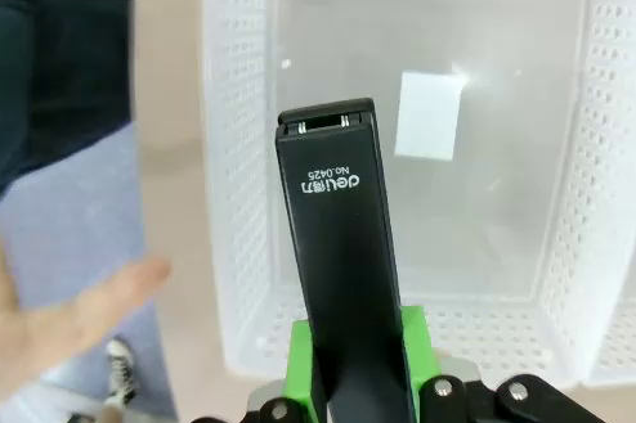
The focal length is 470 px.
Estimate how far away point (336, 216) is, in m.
0.127
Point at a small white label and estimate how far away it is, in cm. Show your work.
Position in the image: (430, 97)
Edge pixels: (426, 157), (434, 74)
Span in pixels = sqrt((434 - 426)^2 + (157 - 74)^2) = 83 px
Real span ≈ 5.0 cm
Depth = focal length * real span / span in pixels = 470 * 5.0 / 83 = 28.3 cm
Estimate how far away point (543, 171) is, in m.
0.275
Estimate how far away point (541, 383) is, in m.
0.100
